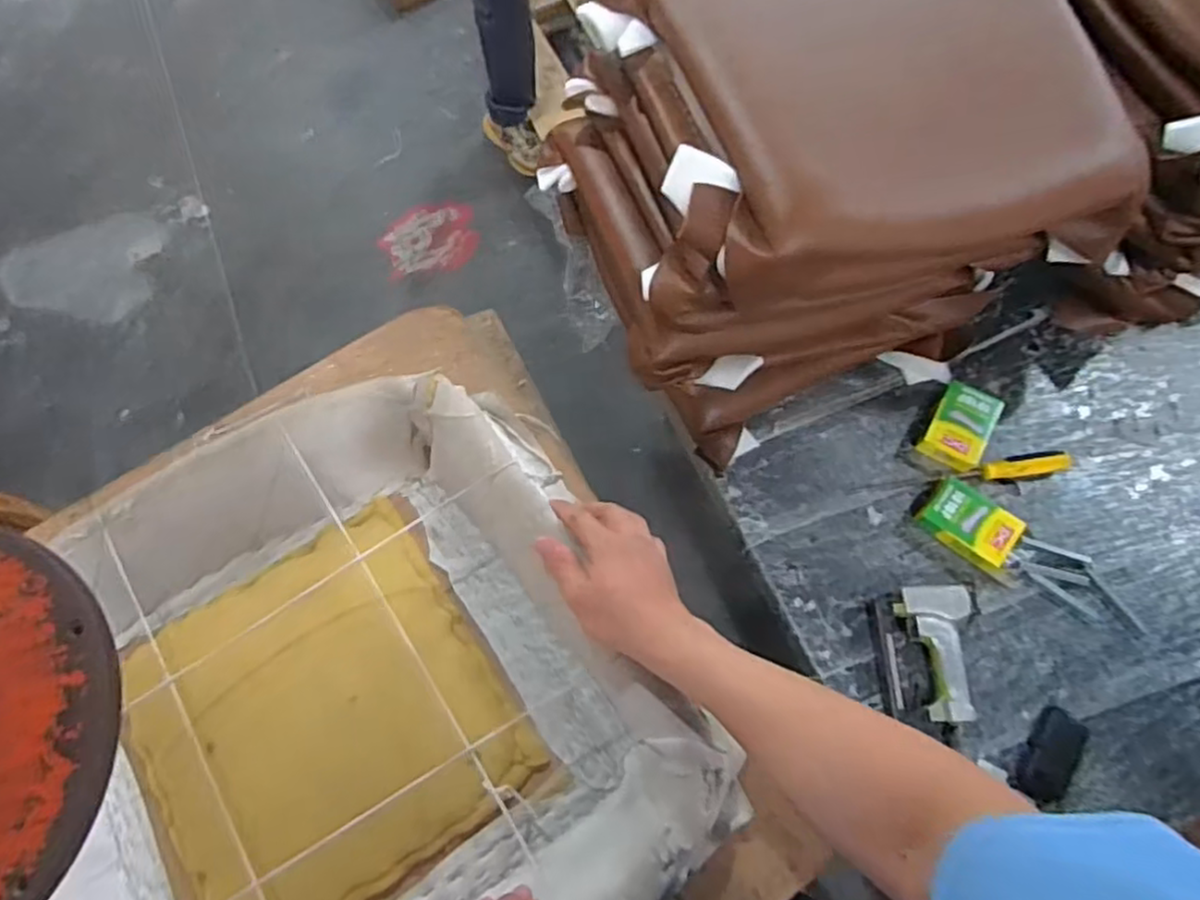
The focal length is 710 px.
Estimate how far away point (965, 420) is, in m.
0.972
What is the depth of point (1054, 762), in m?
0.859
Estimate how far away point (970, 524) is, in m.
0.926
